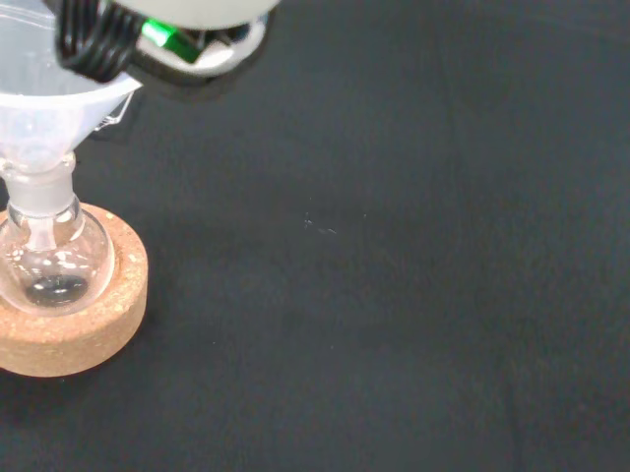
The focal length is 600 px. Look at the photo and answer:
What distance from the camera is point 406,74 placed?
0.510 metres

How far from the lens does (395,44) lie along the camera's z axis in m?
0.538

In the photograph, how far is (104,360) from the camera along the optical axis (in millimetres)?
283

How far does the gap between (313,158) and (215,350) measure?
0.165m

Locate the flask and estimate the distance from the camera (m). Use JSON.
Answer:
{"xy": [46, 261], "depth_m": 0.253}

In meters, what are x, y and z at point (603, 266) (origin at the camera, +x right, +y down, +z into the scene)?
(0.192, 0.020, 0.407)

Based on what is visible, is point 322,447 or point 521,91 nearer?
point 322,447

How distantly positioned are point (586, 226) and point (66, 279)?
34.5cm

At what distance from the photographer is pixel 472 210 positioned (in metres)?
0.415

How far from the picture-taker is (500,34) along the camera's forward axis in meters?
0.598

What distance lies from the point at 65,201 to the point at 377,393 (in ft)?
0.568

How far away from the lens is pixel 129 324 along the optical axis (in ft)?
0.934

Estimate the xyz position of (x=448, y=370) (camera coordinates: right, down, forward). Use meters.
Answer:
(0.070, 0.072, 0.325)

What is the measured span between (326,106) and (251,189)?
0.113 m

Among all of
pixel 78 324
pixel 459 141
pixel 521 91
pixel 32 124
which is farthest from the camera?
pixel 521 91

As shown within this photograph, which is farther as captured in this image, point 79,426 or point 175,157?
point 175,157

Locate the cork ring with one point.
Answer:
(79,321)

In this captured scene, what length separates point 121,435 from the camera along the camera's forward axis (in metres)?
0.264

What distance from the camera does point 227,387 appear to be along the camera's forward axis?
11.40 inches
